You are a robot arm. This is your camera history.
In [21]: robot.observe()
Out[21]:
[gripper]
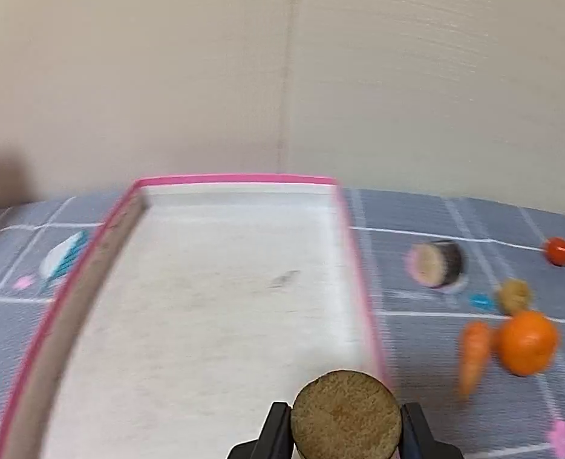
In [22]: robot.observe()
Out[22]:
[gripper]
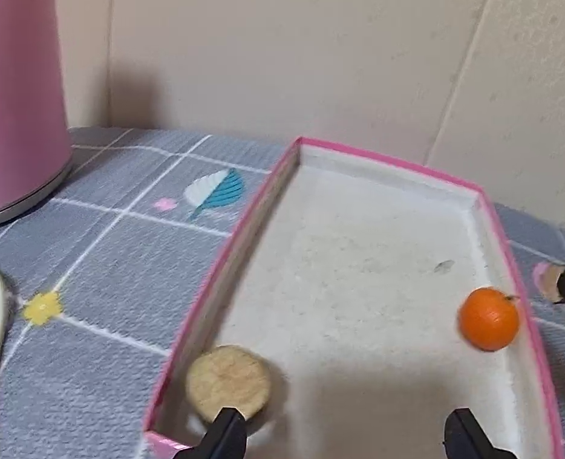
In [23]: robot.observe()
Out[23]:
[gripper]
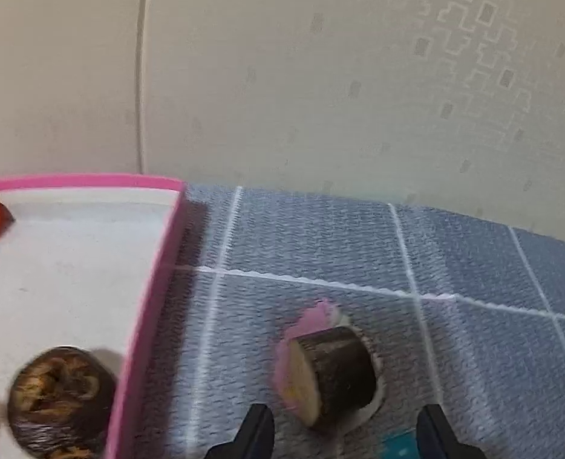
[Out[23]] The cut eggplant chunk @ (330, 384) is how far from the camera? Somewhere near 0.113 meters.
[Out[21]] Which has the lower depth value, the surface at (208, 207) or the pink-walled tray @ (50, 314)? Looks like the pink-walled tray @ (50, 314).
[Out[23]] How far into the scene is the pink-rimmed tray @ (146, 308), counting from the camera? 0.132 meters.
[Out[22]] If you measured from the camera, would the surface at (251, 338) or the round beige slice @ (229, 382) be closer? The round beige slice @ (229, 382) is the nearer one.
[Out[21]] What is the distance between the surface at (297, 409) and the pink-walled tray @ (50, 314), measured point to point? Close to 0.169 meters.
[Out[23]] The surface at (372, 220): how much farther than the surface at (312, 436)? Around 0.110 meters, I think.
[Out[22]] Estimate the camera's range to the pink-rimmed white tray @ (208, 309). Somewhere near 0.186 meters.
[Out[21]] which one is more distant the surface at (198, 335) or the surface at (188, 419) The surface at (198, 335) is the farther one.
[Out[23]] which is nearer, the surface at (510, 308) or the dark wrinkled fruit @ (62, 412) The dark wrinkled fruit @ (62, 412) is nearer.
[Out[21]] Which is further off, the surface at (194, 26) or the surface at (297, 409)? That would be the surface at (194, 26).
